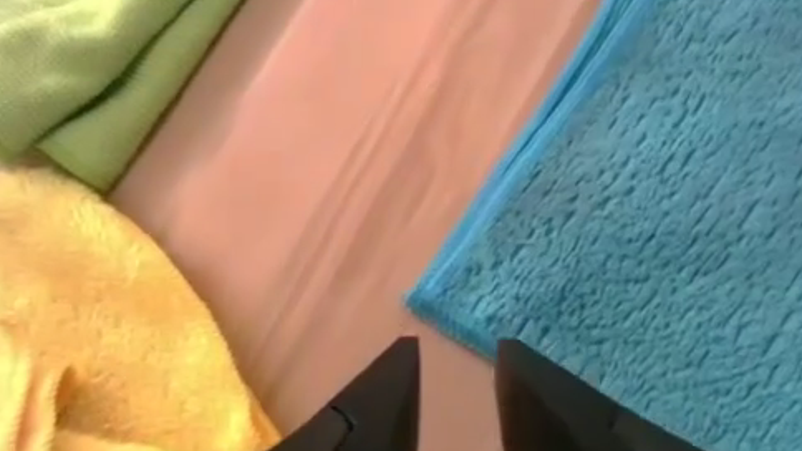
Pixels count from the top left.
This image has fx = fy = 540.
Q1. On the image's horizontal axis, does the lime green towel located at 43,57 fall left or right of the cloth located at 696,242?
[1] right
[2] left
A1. [2] left

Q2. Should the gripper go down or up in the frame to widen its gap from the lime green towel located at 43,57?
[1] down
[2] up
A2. [1] down

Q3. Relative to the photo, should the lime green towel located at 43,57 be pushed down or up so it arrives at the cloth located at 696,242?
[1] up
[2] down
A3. [2] down

